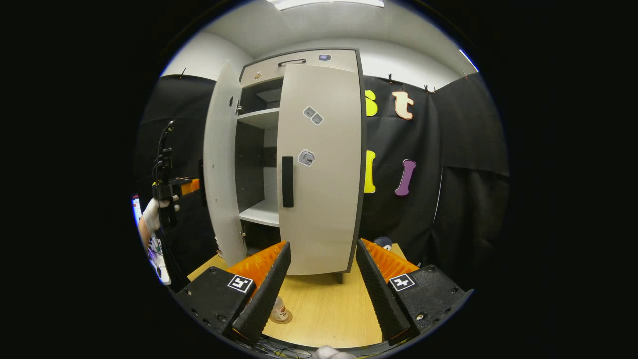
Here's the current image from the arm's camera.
The estimated depth of the cabinet at x=319, y=164 from the camera is 15.9 inches.
The surface at x=288, y=281 is at a depth of 19.9 inches.
As the crow flies, the cabinet at x=319, y=164 to the surface at x=267, y=195 is 16.3 inches.
Looking through the camera, the surface at x=364, y=294 is about 16.4 inches away.
The surface at x=335, y=92 is at a depth of 13.9 inches.
From the camera's viewpoint, the farther of the surface at x=267, y=195 and the surface at x=397, y=208 is the surface at x=397, y=208.
Between the surface at x=422, y=233 and the surface at x=422, y=159, the distance is 24.9 inches.
The surface at x=422, y=233 sits 35.6 inches from the camera.
